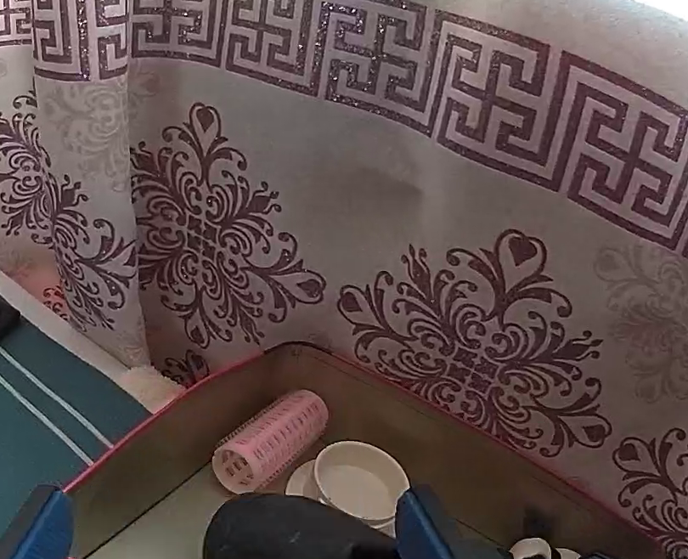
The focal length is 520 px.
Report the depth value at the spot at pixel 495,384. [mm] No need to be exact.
Roughly 233 millimeters

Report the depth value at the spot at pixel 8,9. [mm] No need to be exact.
Roughly 251 millimeters

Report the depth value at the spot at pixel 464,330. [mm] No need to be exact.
Roughly 226 millimeters

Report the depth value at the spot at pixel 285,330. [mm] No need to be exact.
Roughly 277 millimeters

